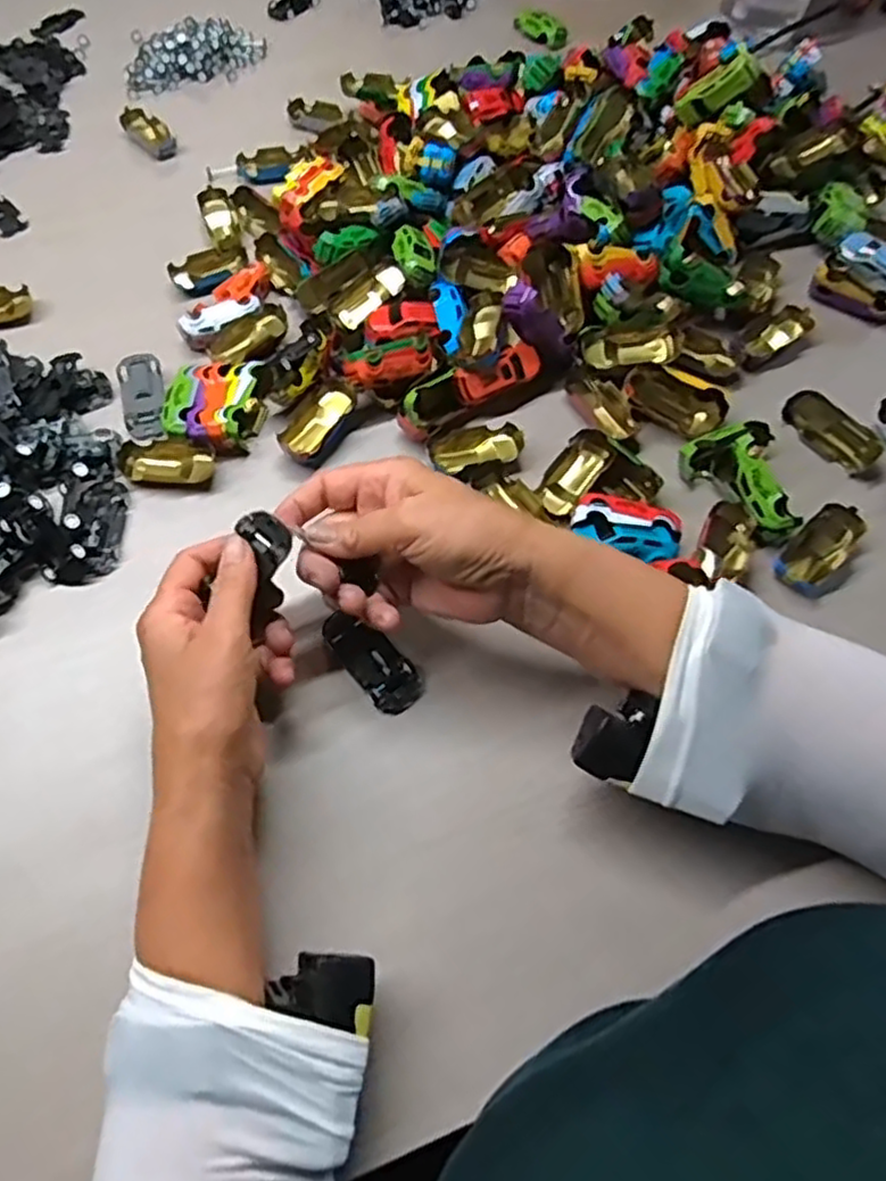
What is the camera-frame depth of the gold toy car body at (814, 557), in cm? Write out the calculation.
Edges: (856, 508), (793, 591)
True size across the line of sight: about 6.4 cm
Size in pixels = sqrt((856 - 793)^2 + (591 - 508)^2) = 104 px
Focal length: about 750 px
Depth = focal length * true size / size in pixels = 750 * 6.4 / 104 = 46.2 cm
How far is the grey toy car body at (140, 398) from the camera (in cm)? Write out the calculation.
Edges: (137, 353), (149, 442)
True size across the line of sight: about 6.4 cm
Size in pixels = sqrt((149 - 137)^2 + (442 - 353)^2) = 90 px
Depth = focal length * true size / size in pixels = 750 * 6.4 / 90 = 53.3 cm
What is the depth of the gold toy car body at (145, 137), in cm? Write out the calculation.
Edges: (122, 111), (176, 155)
True size across the line of sight: about 6.6 cm
Size in pixels = sqrt((176 - 122)^2 + (155 - 111)^2) = 70 px
Depth = focal length * true size / size in pixels = 750 * 6.6 / 70 = 70.7 cm
